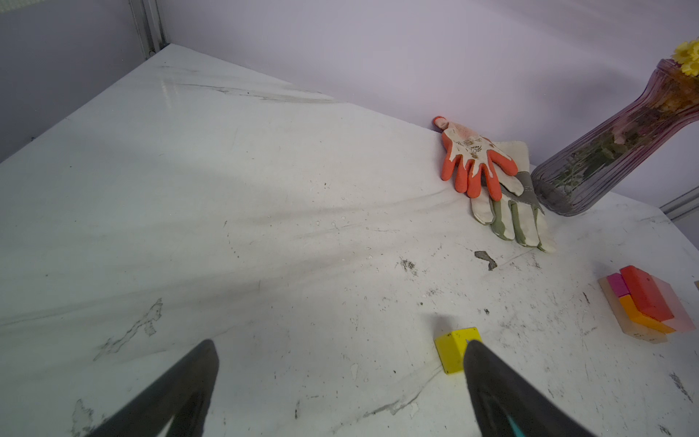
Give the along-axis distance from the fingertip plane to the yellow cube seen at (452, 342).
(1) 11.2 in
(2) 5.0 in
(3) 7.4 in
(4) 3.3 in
4

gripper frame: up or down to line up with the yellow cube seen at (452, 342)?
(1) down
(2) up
1

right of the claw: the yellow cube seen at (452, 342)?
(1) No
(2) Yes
2

